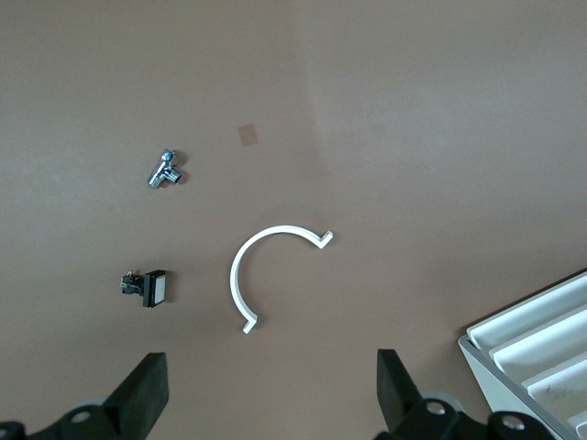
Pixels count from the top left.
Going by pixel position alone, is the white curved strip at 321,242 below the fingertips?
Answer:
No.
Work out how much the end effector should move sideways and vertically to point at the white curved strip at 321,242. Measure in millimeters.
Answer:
The move is 46 mm right and 4 mm up.
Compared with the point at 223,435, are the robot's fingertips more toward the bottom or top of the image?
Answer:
The robot's fingertips are closer to the top edge than the point at 223,435.
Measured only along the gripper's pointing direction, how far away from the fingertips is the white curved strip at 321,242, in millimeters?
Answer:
359 mm ahead.
